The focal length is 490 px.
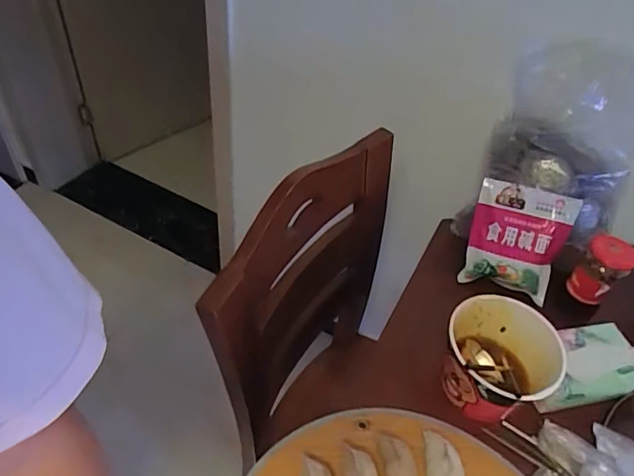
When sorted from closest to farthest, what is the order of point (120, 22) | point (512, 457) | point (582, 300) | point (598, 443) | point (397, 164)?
point (598, 443)
point (512, 457)
point (582, 300)
point (397, 164)
point (120, 22)

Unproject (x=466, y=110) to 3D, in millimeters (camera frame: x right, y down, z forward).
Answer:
(235, -201, 765)

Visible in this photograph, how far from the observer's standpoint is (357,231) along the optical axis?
0.825m

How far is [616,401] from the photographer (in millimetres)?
664

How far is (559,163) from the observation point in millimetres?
738

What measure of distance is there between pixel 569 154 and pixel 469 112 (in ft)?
0.534

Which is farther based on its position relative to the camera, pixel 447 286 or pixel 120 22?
pixel 120 22

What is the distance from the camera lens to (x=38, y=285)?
0.266 meters

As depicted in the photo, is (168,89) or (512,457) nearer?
(512,457)

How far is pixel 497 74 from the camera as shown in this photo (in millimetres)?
792

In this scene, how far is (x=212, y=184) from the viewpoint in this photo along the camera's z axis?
1.564 meters

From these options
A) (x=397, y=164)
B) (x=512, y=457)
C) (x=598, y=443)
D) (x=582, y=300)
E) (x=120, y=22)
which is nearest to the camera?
(x=598, y=443)

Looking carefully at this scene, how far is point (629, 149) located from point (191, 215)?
127.6 centimetres

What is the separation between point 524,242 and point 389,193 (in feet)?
0.737

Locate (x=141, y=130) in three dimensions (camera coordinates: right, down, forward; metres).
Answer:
(-0.600, -0.365, 1.656)

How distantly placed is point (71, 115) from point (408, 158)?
4.477 feet

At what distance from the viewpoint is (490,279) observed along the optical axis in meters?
0.788

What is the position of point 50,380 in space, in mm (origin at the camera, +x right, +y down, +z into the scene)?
(-156, 83, 284)

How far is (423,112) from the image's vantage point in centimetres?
83.6

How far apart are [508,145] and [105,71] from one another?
1374 millimetres

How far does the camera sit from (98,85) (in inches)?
65.09

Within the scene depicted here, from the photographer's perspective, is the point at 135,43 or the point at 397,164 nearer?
the point at 397,164

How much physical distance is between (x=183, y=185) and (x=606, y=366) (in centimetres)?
136.8
